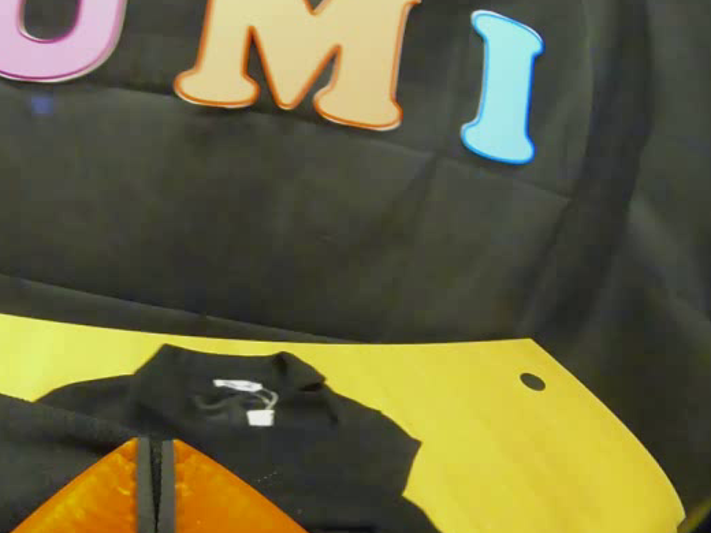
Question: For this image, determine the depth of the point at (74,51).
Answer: 41.3 cm

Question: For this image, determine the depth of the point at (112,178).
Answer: 50.0 cm

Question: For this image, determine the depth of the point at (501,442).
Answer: 49.1 cm

